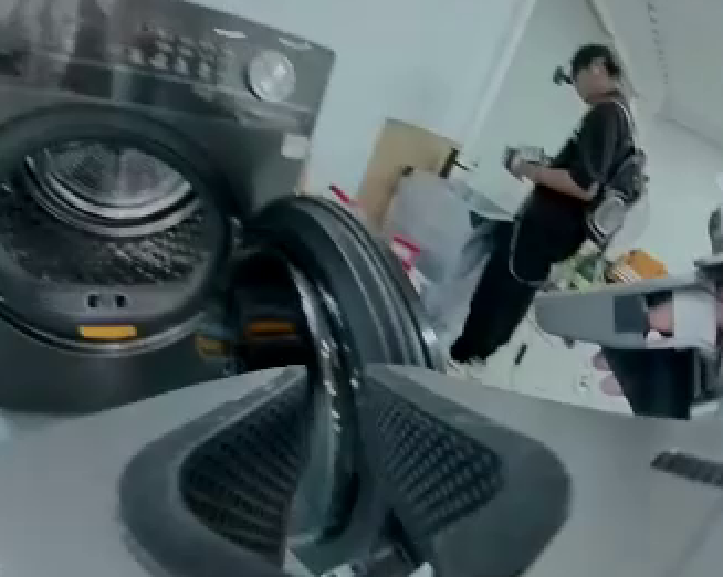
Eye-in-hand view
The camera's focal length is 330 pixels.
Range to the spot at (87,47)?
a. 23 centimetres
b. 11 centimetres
a
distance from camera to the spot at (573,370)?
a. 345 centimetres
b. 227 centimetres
b
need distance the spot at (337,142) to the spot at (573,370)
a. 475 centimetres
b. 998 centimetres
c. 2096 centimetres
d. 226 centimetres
d
